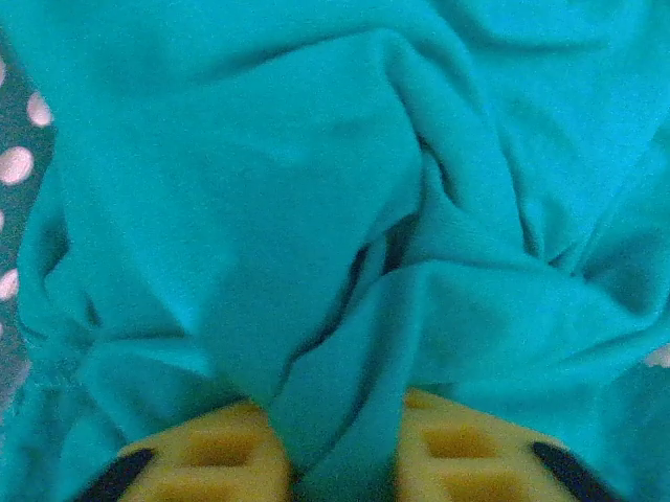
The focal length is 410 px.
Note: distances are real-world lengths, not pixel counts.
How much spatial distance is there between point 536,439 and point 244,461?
47mm

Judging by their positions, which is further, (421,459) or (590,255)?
(590,255)

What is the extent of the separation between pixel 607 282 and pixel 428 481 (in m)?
0.075

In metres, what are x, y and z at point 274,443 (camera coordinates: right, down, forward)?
(-0.010, 0.032, 0.067)

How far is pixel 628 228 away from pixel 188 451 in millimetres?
111

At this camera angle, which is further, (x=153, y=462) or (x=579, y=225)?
(x=579, y=225)

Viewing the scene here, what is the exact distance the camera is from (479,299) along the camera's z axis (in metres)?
0.079

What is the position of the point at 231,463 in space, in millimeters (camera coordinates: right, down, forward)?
(-17, 36, 68)

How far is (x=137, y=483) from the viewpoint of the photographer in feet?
0.182

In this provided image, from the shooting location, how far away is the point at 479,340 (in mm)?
80

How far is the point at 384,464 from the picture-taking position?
61mm

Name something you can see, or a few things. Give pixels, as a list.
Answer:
- t-shirt (313, 210)

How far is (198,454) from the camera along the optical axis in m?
0.064

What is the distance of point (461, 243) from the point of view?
0.081 meters

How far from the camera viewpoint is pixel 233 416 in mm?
75

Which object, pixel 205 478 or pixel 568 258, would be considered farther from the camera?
pixel 568 258

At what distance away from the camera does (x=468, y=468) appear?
0.059m
